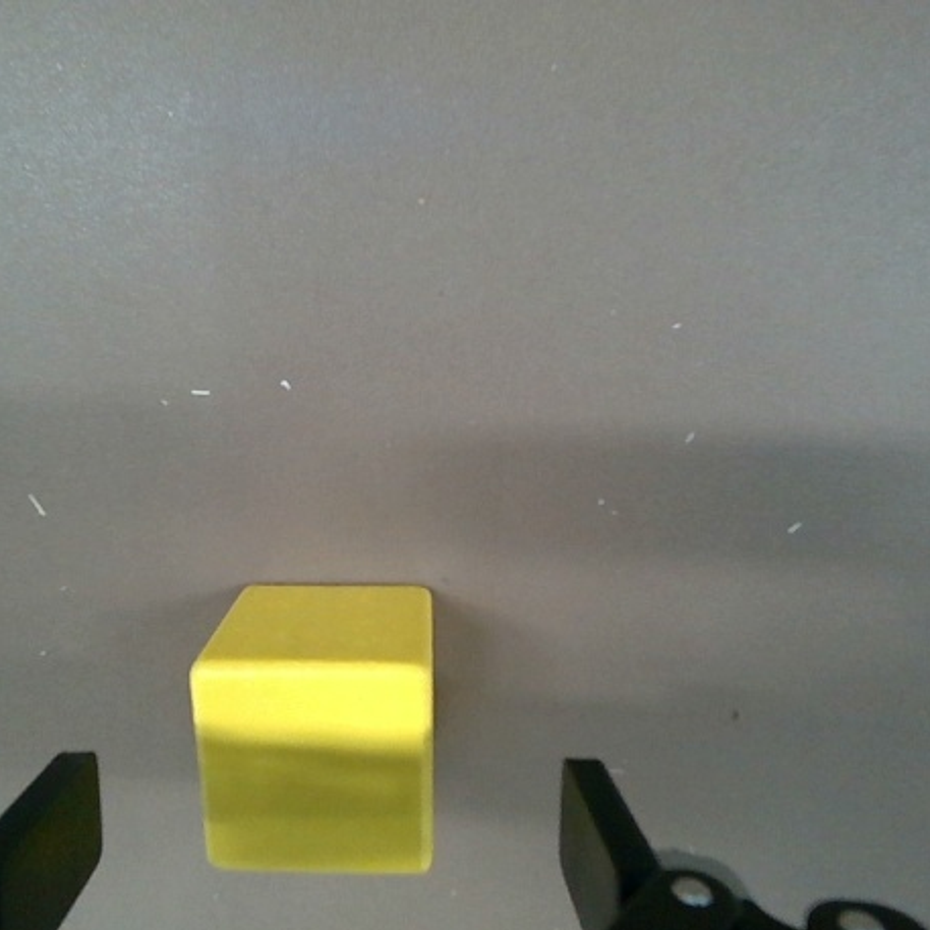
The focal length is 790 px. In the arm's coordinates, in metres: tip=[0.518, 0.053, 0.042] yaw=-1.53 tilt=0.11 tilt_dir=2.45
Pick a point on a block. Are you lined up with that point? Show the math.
Block: at (318, 723)
Where the gripper would land: (339, 770)
Offset right in the image: about -0.005 m
Offset up in the image: about 0.010 m
Image right, in the arm's axes = (cos(yaw), sin(yaw)) = (cos(-1.53), sin(-1.53)) = (0.041, -0.999)
Image up, in the arm's axes = (-sin(yaw), cos(yaw)) = (0.999, 0.041)
Move = offset right * image right + offset up * image up = -0.005 * (0.041, -0.999) + 0.010 * (0.999, 0.041) = (0.010, 0.005) m
Target = tip + move = (0.518, 0.053) + (0.010, 0.005) = (0.528, 0.058) m
Length of the move = sqrt(0.010^2 + 0.005^2) = 0.011 m
Lined up (within 0.02 m)? 0.011 < 0.02, so yes
